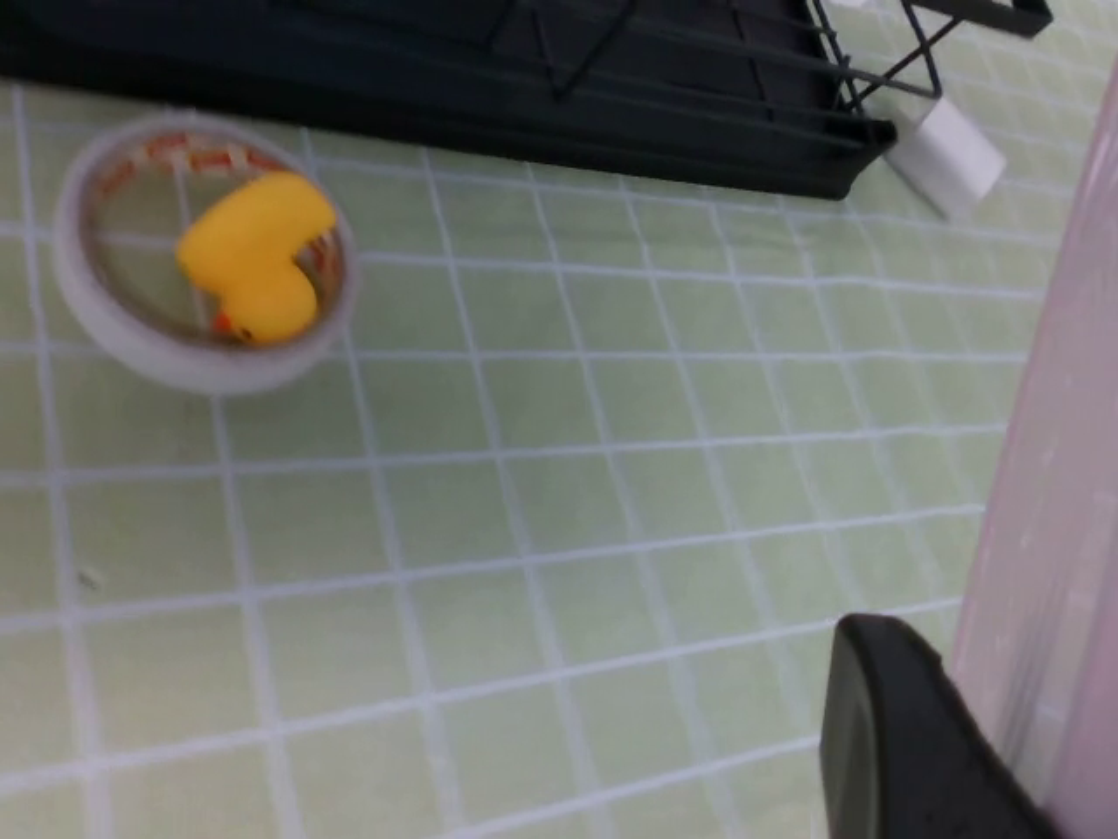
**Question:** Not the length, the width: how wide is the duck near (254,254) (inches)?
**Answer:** 1.8 inches

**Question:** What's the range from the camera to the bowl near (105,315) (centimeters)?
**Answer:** 31.6 centimeters

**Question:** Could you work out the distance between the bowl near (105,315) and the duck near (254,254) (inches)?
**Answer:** 1.8 inches

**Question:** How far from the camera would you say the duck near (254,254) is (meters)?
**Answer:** 0.329 meters

